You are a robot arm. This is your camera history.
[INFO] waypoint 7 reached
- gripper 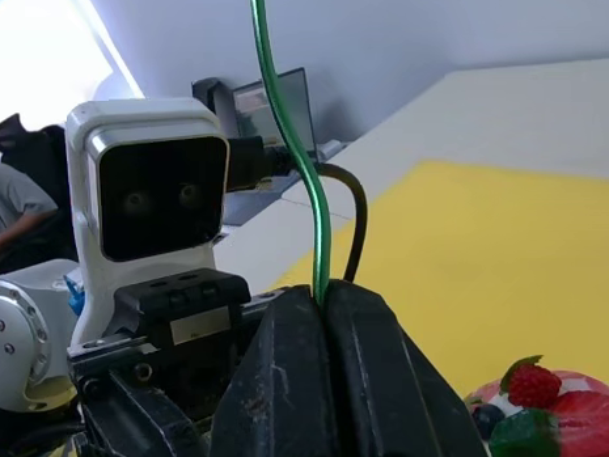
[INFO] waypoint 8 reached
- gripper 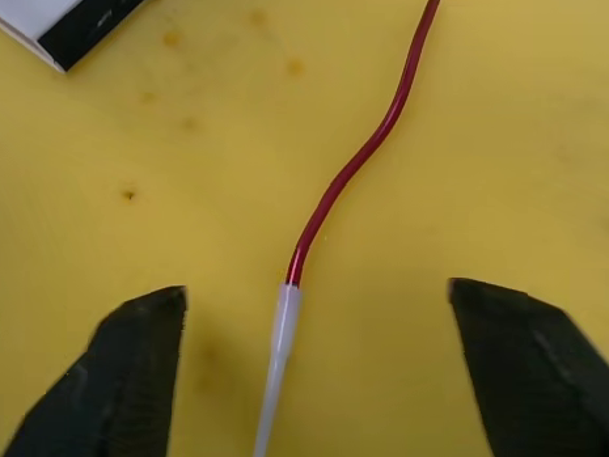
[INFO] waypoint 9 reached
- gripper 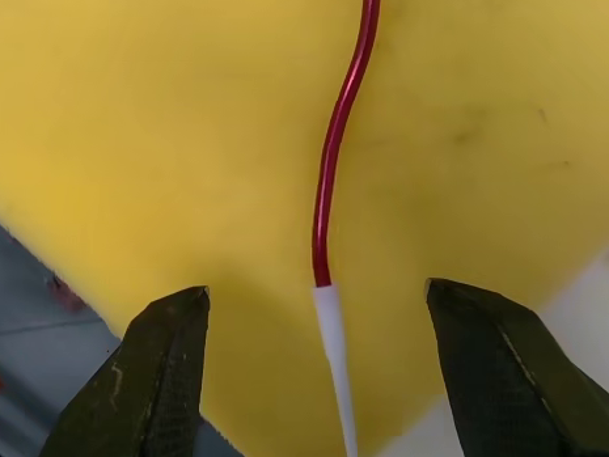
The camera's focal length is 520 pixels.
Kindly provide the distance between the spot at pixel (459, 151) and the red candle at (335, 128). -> 2.5 centimetres
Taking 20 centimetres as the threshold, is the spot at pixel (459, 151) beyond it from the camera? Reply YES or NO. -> NO
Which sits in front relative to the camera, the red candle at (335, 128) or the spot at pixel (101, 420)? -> The spot at pixel (101, 420)
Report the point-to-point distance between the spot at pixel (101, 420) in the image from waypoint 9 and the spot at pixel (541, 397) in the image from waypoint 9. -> 5.6 centimetres
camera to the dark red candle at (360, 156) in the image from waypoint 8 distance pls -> 12.6 centimetres
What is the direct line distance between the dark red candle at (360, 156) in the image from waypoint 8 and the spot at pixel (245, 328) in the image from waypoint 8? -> 5.0 centimetres
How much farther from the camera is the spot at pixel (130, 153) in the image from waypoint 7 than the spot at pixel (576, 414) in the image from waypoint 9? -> 8.0 centimetres
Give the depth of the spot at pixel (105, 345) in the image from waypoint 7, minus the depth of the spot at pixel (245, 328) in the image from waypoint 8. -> 2.8 centimetres
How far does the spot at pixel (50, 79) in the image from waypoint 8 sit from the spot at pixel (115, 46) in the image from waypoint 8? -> 2.1 centimetres
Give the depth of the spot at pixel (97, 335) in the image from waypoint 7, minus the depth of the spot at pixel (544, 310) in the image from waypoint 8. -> 8.3 centimetres
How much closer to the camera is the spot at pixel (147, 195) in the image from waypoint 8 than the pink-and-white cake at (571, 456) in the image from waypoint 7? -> 4.9 centimetres
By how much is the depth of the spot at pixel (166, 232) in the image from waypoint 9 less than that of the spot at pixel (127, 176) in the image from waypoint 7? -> 4.3 centimetres
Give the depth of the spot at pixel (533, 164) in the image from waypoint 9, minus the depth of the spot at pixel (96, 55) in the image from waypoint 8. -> -3.9 centimetres
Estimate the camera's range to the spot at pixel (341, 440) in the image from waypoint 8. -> 10.4 centimetres
